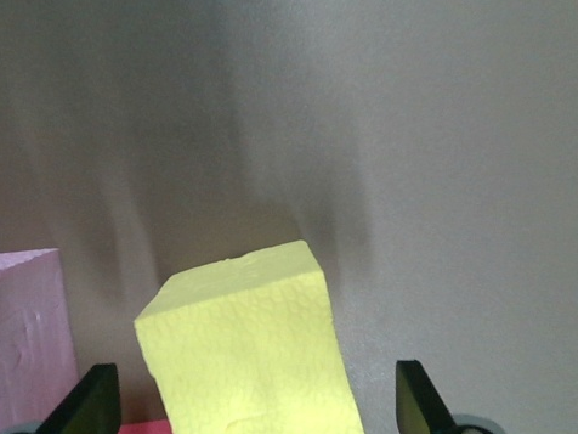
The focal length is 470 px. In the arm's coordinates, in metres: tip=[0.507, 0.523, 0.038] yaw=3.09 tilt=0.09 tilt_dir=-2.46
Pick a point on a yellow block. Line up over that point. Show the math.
Yellow block: at (250, 377)
Spot straight below the gripper: (258, 367)
Offset right in the image ~ -0.002 m
Offset up in the image ~ 0.008 m, after correcting for the viewing angle (in raw pixels, the point is below the landing spot)
Image right, in the arm's axes = (cos(yaw), sin(yaw)) = (cos(3.09), sin(3.09)) = (-0.999, 0.052)
Image up, in the arm's axes = (-sin(yaw), cos(yaw)) = (-0.052, -0.999)
Move = offset right * image right + offset up * image up = -0.002 * (-0.999, 0.052) + 0.008 * (-0.052, -0.999) = (0.002, -0.008) m
New position = tip + move = (0.507, 0.523) + (0.002, -0.008) = (0.509, 0.515) m
Distance to move = sqrt(0.002**2 + (-0.008)**2) = 0.008 m
Already lined up (within 0.02 m)? 0.008 < 0.02, so yes
